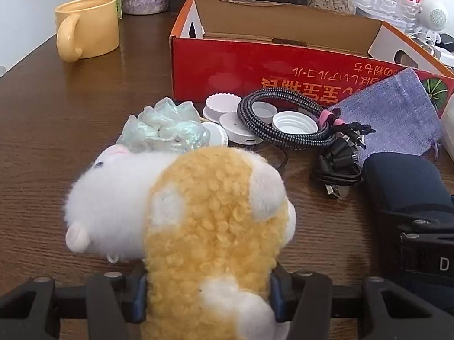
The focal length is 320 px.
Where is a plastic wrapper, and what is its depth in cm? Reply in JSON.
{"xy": [172, 128], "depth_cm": 20.9}
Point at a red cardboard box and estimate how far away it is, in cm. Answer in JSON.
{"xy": [236, 46], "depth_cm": 28.0}
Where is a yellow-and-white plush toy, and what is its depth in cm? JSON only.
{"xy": [207, 218], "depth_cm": 10.7}
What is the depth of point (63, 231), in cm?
20.4
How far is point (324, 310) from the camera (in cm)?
7.7
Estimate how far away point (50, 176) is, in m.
0.242
